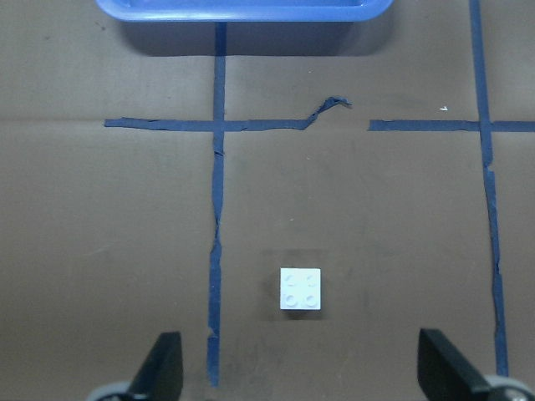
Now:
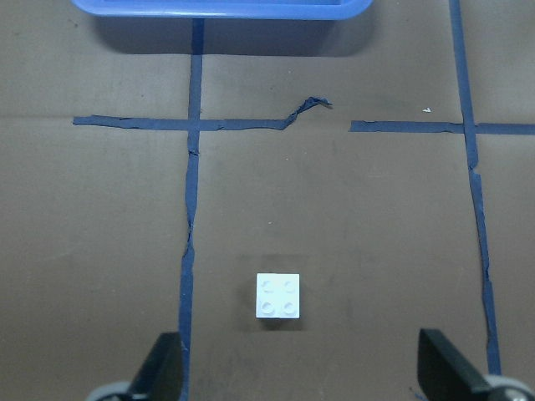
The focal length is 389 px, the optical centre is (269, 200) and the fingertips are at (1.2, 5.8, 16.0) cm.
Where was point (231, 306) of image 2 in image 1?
[257, 297]
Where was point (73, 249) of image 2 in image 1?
[110, 245]
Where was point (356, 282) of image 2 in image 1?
[373, 276]
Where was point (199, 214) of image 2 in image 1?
[225, 212]
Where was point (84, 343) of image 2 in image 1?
[123, 331]
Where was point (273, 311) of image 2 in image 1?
[296, 303]
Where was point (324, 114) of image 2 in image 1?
[344, 114]
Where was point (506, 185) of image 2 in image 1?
[519, 182]
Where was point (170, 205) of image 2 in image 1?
[199, 204]
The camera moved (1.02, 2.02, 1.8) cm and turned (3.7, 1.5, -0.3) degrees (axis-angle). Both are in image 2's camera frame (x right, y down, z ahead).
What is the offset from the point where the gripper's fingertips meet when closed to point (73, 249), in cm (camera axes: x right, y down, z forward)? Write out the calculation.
In image 1: (110, 245)
Lens distortion: small
Without the rotation = (110, 245) rotated by (-3.7, -1.5, 0.3) degrees = (96, 270)
Parallax in x = 96 − 73 = 23 px
Pixels from centre = 96 − 269 = -173 px
Depth = (focal length × move right − pixels from centre × move ahead) ÷ parallax = (389 × 1.02 − (-173) × 1.8) ÷ 23 = (396.78 − (-311.4)) ÷ 23 = 708.18 ÷ 23 = 30.8 cm
Right of the camera = (x − centre x) × depth ÷ focal length = (73 − 269) × 30.8 ÷ 389 = -15.5 cm
Down from the camera = (y − centre y) × depth ÷ focal length = (249 − 200) × 30.8 ÷ 389 = 3.9 cm
From the fingertips = (right, down, depth) − fingertips = (-15.5, 3.9, 30.8) − (1.2, 5.8, 16.0) = (-16.7, -1.9, 14.8) cm
Between the fingers? no
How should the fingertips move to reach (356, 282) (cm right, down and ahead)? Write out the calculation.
In image 1: (373, 276)
Lens distortion: small
Without the rotation = (373, 276) rotated by (-3.7, -1.5, 0.3) degrees = (363, 302)
Parallax in y = 302 − 282 = 20 px
Pixels from centre = 302 − 200 = 102 px
Depth = (focal length × move down − pixels from centre × move ahead) ÷ parallax = (389 × 2.02 − 102 × 1.8) ÷ 20 = (785.78 − 183.6) ÷ 20 = 602.18 ÷ 20 = 30.1 cm
Right of the camera = (x − centre x) × depth ÷ focal length = (356 − 269) × 30.1 ÷ 389 = 6.7 cm
Down from the camera = (y − centre y) × depth ÷ focal length = (282 − 200) × 30.1 ÷ 389 = 6.3 cm
From the fingertips = (right, down, depth) − fingertips = (6.7, 6.3, 30.1) − (1.2, 5.8, 16.0) = (5.5, 0.5, 14.1) cm
Between the fingers? no
